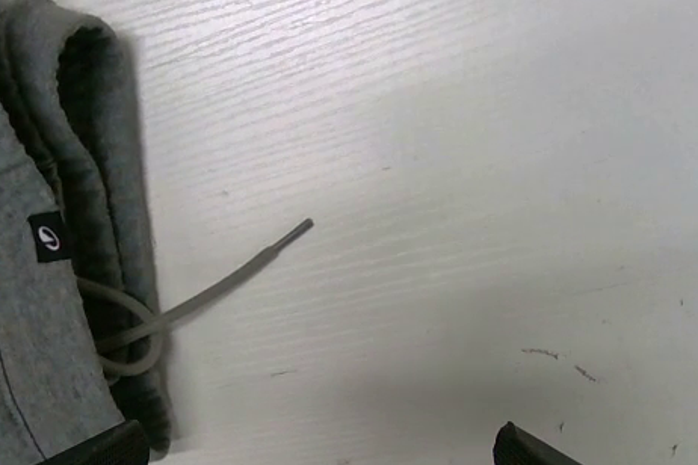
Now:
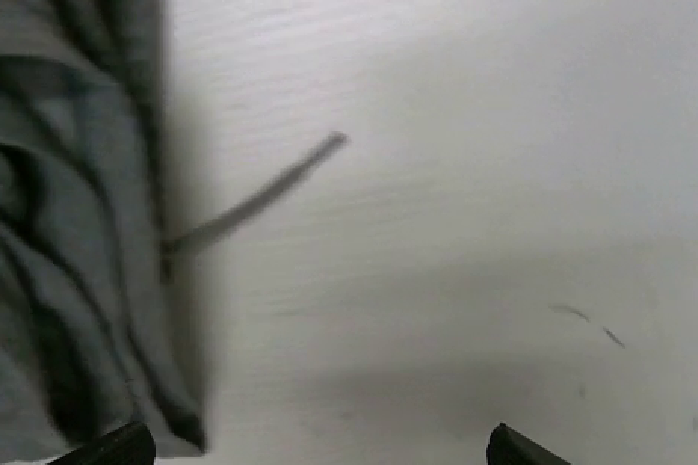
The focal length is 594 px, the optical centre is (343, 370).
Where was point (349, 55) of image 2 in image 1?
[309, 139]
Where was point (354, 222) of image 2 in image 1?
[329, 286]
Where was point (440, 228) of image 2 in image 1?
[409, 285]
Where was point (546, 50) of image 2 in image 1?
[487, 119]
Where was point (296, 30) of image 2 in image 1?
[260, 123]
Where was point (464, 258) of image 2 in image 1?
[435, 311]
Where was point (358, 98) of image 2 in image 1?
[322, 177]
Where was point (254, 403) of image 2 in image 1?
[254, 458]
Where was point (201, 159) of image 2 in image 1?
[186, 242]
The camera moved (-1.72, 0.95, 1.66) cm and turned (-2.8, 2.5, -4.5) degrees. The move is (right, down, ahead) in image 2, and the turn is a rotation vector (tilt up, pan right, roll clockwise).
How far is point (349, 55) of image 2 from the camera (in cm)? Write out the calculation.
In image 1: (309, 139)
Lens distortion: small
Without the rotation = (309, 139) rotated by (2.8, -2.5, 4.5) degrees = (302, 101)
Shift in x = 302 - 349 = -47 px
Pixels from centre = 302 - 343 = -41 px
Depth = (focal length × move right - pixels from centre × move ahead) / shift = (594 × (-1.72) - (-41) × 1.66) / (-47) = (-1021.68 - (-68.06)) / (-47) = -953.62 / (-47) = 20.3 cm
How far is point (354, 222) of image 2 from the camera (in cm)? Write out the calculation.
In image 1: (329, 286)
Lens distortion: small
Without the rotation = (329, 286) rotated by (2.8, -2.5, 4.5) degrees = (311, 254)
Shift in x = 311 - 354 = -43 px
Pixels from centre = 311 - 343 = -32 px
Depth = (focal length × move right - pixels from centre × move ahead) / shift = (594 × (-1.72) - (-32) × 1.66) / (-43) = (-1021.68 - (-53.12)) / (-43) = -968.56 / (-43) = 22.5 cm
